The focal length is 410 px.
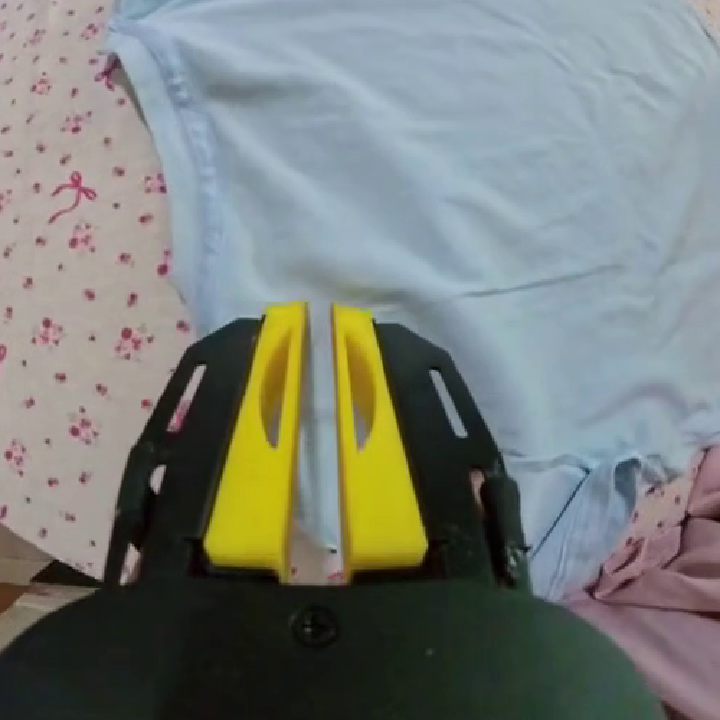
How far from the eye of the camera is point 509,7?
196 mm

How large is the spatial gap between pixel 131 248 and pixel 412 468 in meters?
0.163

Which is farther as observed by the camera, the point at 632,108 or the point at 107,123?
the point at 632,108

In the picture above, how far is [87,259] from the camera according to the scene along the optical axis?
0.162 metres

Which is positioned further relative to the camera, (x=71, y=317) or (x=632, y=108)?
(x=632, y=108)

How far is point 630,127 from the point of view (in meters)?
0.204

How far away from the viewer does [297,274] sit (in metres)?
0.174

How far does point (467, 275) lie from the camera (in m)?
0.185

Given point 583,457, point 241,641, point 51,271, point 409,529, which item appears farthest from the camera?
point 583,457

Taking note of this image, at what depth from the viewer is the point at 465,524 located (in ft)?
0.229

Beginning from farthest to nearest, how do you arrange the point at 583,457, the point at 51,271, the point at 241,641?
the point at 583,457 > the point at 51,271 > the point at 241,641

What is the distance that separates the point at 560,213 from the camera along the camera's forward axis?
7.64 inches

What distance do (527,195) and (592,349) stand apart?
8.7 centimetres

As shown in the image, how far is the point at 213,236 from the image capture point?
0.170 meters

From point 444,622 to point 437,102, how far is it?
0.719 feet

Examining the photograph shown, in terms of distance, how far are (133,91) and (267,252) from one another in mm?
123

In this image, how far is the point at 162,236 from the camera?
6.60 inches

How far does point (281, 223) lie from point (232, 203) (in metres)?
0.025

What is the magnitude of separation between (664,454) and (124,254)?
1.046ft

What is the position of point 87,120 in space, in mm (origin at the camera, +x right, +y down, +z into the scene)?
(-145, -126, 160)

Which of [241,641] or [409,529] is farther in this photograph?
[409,529]

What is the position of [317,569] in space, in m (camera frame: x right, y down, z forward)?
(-0.018, 0.099, 0.178)

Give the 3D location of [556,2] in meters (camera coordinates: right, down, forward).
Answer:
(0.154, -0.252, 0.204)
